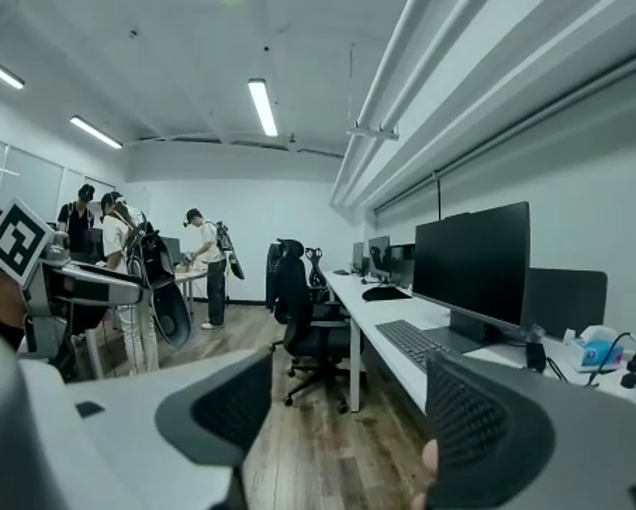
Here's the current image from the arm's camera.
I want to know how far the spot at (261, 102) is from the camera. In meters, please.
2.251 meters.
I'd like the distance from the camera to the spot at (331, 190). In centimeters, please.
437.8 centimeters.
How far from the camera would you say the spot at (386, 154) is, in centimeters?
207.9 centimeters.
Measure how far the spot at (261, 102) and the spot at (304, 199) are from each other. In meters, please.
2.243 meters.
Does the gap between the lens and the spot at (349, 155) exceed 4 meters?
No.
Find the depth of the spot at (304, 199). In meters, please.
4.331 meters.
